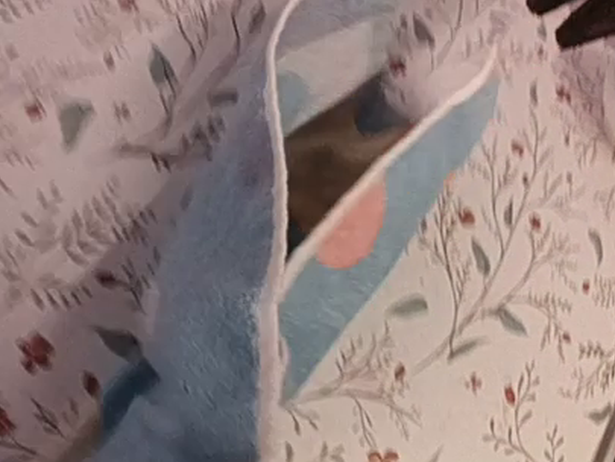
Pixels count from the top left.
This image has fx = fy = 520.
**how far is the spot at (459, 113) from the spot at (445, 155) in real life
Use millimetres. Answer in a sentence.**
That's roughly 26 mm.

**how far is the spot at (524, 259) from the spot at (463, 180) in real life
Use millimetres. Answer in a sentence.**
That's roughly 63 mm.

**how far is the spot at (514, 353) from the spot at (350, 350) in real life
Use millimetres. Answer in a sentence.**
That's roughly 102 mm.

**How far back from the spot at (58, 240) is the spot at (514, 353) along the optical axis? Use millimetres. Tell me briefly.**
48 mm behind.

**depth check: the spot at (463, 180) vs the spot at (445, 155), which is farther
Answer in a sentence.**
I'd go with the spot at (463, 180).

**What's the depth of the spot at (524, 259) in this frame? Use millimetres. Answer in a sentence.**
Its depth is about 306 mm.

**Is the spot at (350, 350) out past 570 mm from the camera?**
no

